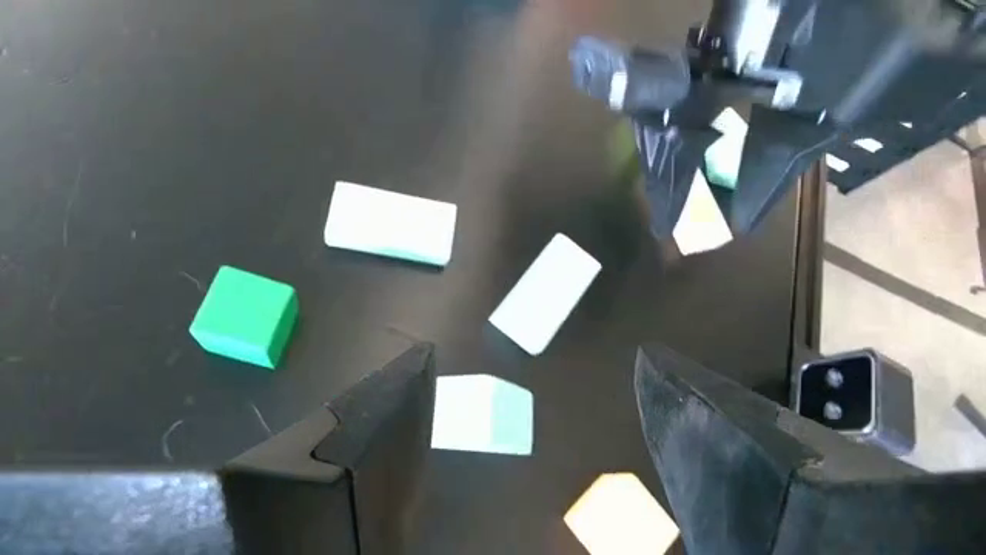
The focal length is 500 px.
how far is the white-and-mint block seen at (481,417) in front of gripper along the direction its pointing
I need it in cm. 8.3cm
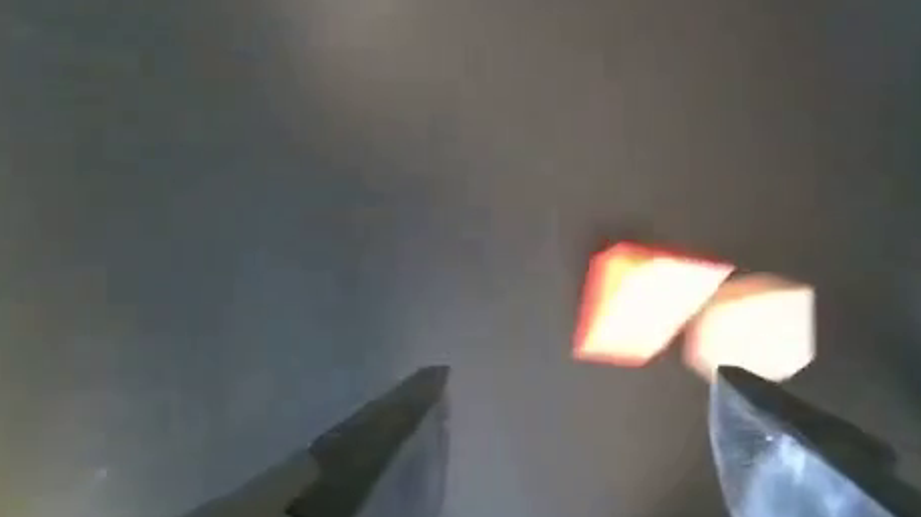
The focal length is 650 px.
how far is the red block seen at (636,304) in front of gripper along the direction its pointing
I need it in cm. 12.5cm
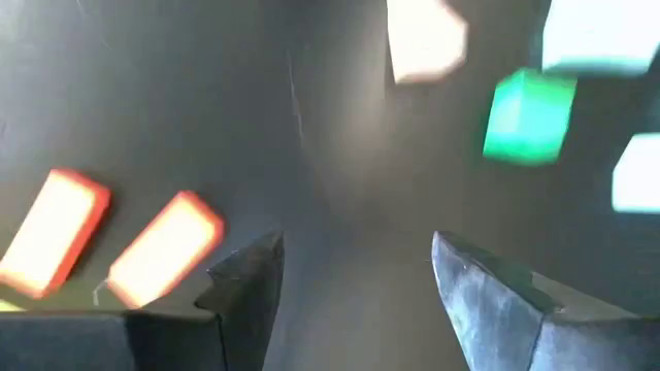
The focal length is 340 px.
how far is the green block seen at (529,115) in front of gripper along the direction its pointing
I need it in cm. 8.2cm
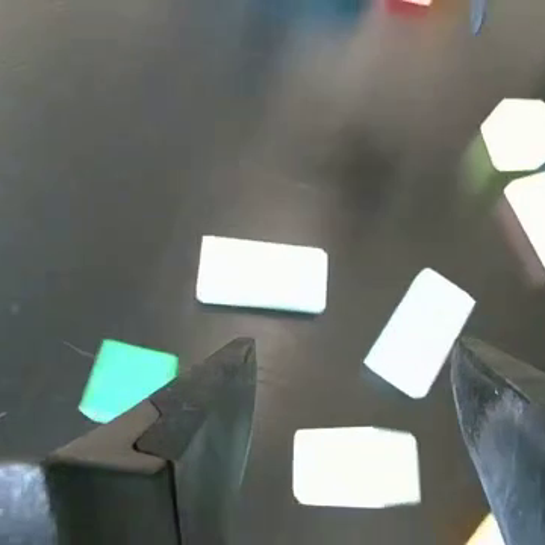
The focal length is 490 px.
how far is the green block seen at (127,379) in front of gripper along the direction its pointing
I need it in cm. 7.1cm
